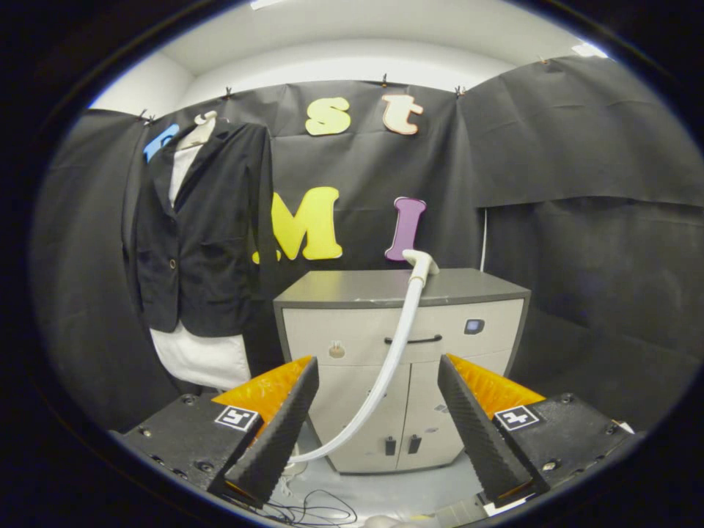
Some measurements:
- Pixel (486, 174) is how far from the camera? Measure in cm. Roughly is fine.
= 76
- From this vantage point, how far off is pixel (262, 336)? Measure in cm. Roughly is fine.
= 53
- Compute the depth of pixel (226, 331) in camera coordinates. Measure in cm. Roughly is fine.
= 46
- So how far away from us is pixel (434, 331) in this picture? Measure in cm. Roughly is fine.
= 43
- Does pixel (348, 332) lie beyond 20 centimeters of the camera?
= Yes.
- Say the depth of pixel (416, 287). Measure in cm. Roughly is fine.
= 43
- Pixel (334, 293) is how far from the camera? Measure in cm. Roughly is fine.
= 49
